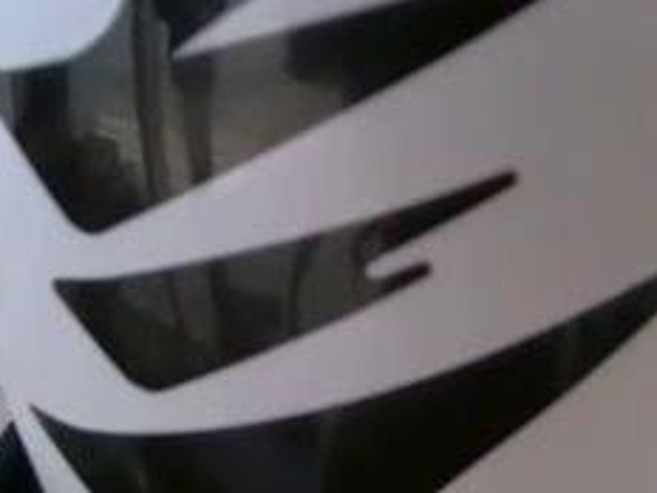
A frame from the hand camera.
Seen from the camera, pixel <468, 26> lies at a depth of 48mm.
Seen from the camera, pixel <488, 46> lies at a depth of 48mm.
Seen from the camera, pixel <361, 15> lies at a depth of 48mm.
